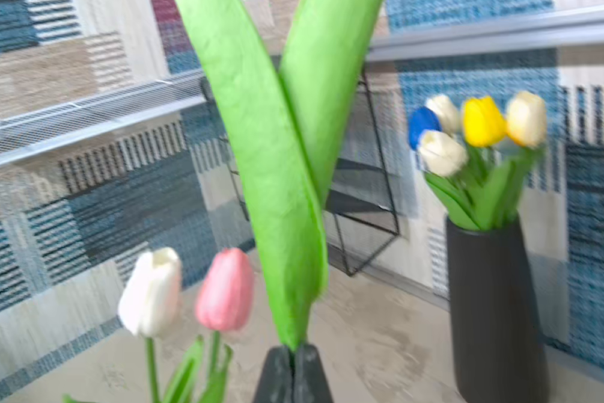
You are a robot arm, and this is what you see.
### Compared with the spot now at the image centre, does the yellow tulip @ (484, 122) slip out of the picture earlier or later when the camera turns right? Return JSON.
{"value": "later"}

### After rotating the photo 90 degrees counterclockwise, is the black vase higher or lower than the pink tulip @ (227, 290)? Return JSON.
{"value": "higher"}

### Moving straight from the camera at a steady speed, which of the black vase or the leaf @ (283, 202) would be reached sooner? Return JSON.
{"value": "the leaf"}

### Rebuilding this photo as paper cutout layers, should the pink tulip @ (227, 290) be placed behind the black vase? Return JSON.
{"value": "no"}

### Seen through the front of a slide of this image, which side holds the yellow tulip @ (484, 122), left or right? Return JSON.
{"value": "right"}

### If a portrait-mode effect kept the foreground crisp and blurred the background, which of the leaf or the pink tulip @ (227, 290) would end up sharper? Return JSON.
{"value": "the leaf"}

